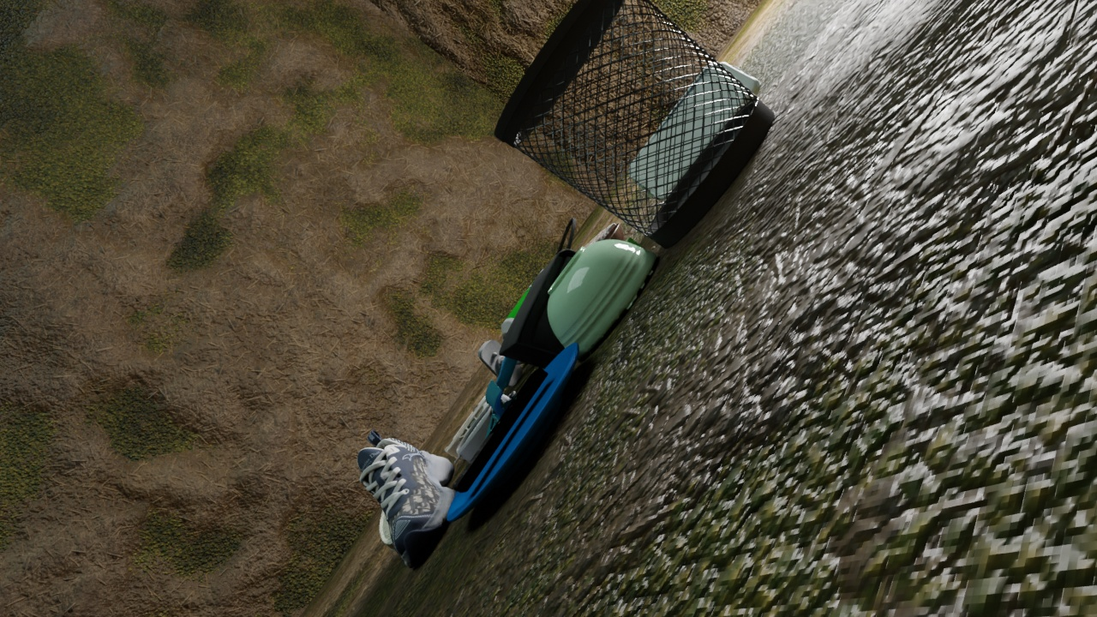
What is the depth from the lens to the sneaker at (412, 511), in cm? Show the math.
Opposite edges: (408, 443), (408, 567)
True size across the view ≈ 16.3 cm
Size in the image = 567 - 443 = 124 px
Focal length ≈ 790 px
Distance = focal length × true size / size in the image = 790 × 16.3 / 124 = 103.8 cm
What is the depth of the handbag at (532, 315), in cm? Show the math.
Opposite edges: (574, 220), (501, 355)
True size across the view ≈ 20.5 cm
Size in the image = √((574 - 501)² + (355 - 220)²) = 153 px
Distance = focal length × true size / size in the image = 790 × 20.5 / 153 = 105.8 cm
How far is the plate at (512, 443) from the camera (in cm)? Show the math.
Opposite edges: (577, 345), (451, 521)
True size across the view ≈ 22.6 cm
Size in the image = √((577 - 451)² + (521 - 345)²) = 216 px
Distance = focal length × true size / size in the image = 790 × 22.6 / 216 = 82.7 cm
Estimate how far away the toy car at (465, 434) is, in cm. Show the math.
Opposite edges: (490, 407), (455, 458)
True size across the view ≈ 10.0 cm
Size in the image = √((490 - 455)² + (458 - 407)²) = 62 px
Distance = focal length × true size / size in the image = 790 × 10.0 / 62 = 127.4 cm
